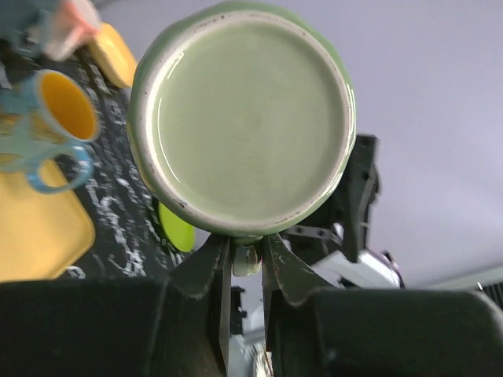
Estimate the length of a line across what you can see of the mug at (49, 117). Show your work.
True size ≈ 14.5 cm
Opposite edges: (49, 70), (49, 192)
Size in pixels = 192 − 70 = 122 px
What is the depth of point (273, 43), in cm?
9.6
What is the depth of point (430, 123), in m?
0.747
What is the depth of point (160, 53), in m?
0.091
